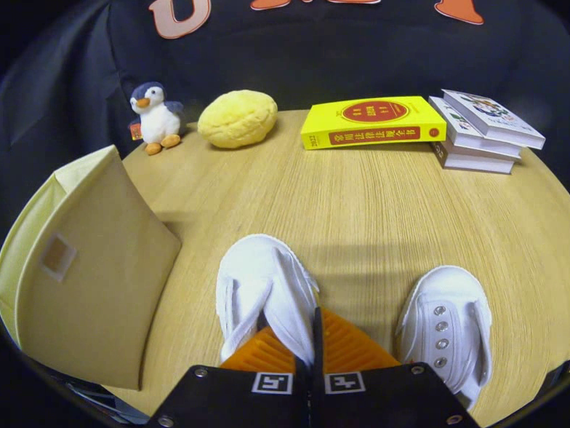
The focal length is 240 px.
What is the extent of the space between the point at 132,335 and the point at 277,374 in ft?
0.694

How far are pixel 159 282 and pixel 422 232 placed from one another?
31.8cm

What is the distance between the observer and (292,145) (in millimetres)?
435

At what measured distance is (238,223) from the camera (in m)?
0.316

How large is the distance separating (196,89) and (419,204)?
0.787 meters

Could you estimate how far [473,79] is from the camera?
381 mm

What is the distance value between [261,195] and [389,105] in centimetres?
33.4

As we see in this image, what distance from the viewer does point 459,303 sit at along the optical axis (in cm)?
13.6

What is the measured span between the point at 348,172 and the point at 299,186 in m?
0.079

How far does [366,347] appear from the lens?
0.300 ft

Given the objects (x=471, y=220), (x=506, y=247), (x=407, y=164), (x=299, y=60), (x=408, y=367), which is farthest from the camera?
(x=299, y=60)

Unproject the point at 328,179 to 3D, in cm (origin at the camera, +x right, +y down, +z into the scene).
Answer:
(6.3, -5.8, 34.3)

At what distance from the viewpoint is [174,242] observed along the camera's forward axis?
287mm

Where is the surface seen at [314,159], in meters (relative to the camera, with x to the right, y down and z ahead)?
(0.048, -0.104, 0.387)

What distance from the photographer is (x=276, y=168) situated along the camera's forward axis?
1.275ft

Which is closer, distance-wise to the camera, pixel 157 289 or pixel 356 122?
pixel 157 289

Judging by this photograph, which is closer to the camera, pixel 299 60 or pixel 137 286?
pixel 137 286

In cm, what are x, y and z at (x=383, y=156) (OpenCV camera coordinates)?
(16.1, -10.9, 36.0)

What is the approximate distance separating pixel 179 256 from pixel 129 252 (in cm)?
9.2

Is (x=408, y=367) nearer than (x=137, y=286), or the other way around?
(x=408, y=367)

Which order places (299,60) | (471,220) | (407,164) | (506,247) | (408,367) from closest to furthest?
(408,367) → (506,247) → (471,220) → (407,164) → (299,60)

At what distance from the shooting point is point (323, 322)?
0.121 meters

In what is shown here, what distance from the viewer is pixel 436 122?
12.05 inches
